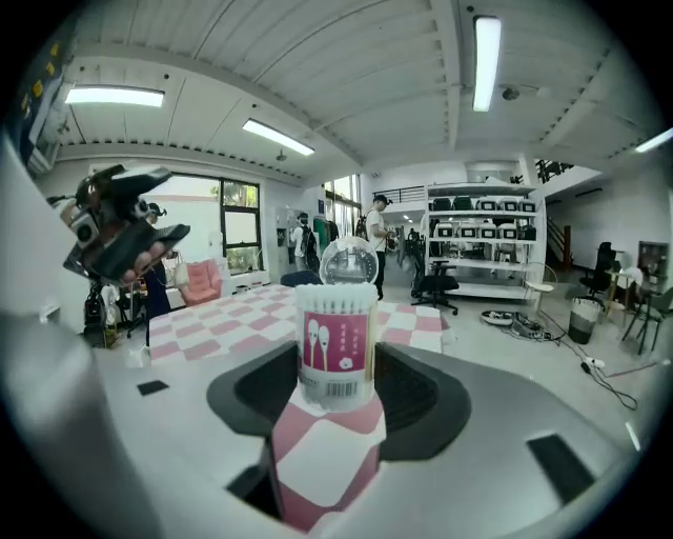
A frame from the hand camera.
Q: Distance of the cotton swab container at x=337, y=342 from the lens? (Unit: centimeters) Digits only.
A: 8.1
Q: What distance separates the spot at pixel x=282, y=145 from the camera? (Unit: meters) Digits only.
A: 2.546
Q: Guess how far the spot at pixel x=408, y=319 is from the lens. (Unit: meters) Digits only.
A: 0.403
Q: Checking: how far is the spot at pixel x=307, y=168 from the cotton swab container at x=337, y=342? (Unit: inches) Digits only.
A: 177.8
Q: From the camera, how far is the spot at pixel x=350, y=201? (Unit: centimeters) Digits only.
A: 642.5
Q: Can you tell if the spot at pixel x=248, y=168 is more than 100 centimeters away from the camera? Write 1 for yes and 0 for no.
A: 1
